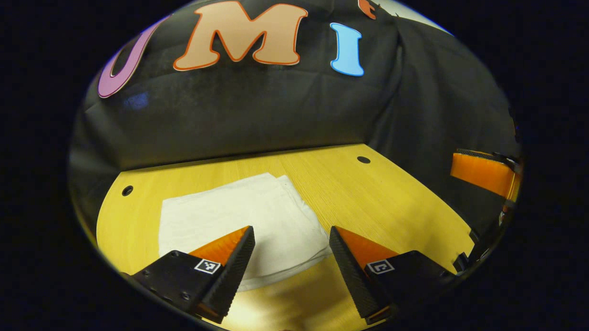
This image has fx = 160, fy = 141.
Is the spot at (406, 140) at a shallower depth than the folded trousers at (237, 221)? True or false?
False.
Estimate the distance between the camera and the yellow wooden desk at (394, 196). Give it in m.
0.316 m.
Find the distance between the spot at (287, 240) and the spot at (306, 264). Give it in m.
0.054 m.
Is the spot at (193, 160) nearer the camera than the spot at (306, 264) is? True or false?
False.
